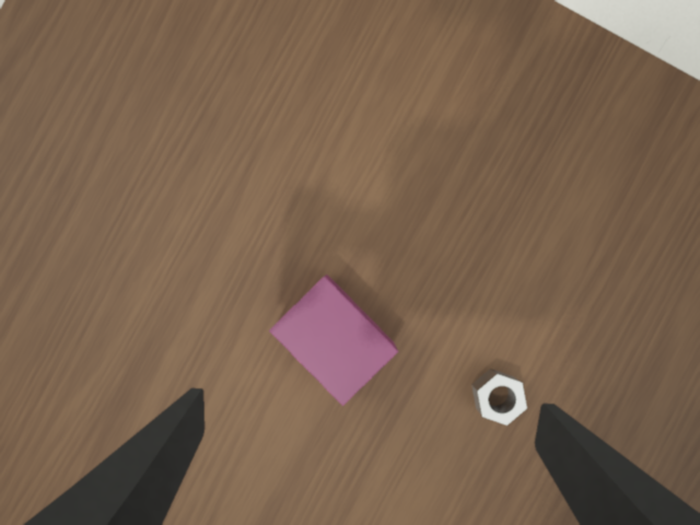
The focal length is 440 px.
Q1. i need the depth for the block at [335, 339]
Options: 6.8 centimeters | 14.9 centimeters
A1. 14.9 centimeters

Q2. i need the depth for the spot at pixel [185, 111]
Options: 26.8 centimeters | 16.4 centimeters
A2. 16.4 centimeters

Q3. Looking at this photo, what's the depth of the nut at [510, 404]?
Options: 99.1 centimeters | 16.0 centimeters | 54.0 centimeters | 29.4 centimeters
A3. 16.0 centimeters

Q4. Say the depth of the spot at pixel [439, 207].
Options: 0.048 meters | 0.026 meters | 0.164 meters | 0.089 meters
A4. 0.164 meters

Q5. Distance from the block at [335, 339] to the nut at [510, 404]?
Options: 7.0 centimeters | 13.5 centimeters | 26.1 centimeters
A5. 7.0 centimeters

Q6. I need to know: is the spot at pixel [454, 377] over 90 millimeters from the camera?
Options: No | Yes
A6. Yes

